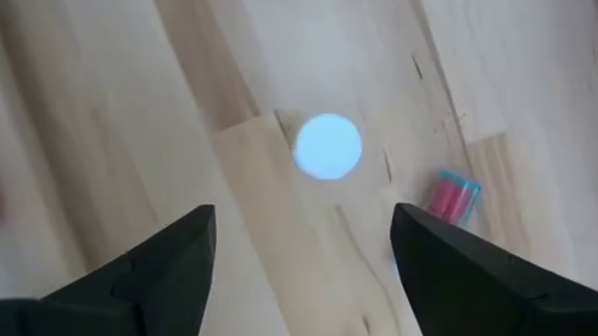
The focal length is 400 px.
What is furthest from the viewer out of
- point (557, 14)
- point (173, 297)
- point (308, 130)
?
point (557, 14)

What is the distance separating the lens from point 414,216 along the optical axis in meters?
0.10

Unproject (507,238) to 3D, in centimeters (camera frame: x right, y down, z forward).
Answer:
(12.0, 4.0, 23.8)

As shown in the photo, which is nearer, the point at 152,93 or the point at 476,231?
the point at 152,93

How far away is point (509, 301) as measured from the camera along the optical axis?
2.62 inches

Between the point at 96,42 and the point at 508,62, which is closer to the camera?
the point at 96,42

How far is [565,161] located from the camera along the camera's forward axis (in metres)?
0.23

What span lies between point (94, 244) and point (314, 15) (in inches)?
6.84

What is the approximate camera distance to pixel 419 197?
0.23m

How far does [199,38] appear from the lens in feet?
0.66

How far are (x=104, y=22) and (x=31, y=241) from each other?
0.11m

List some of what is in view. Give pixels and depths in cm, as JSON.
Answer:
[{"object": "pink bottle", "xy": [454, 196], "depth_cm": 22.1}, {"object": "small white-capped bottle", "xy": [329, 146], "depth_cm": 15.6}]

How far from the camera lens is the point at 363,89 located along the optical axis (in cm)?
21.4

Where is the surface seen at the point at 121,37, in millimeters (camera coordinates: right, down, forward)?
(-92, -68, 196)

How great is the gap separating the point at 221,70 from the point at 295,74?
0.04 m

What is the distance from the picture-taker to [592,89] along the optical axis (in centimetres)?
22.7

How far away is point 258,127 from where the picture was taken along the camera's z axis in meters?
0.21

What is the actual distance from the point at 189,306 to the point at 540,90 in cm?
22.1
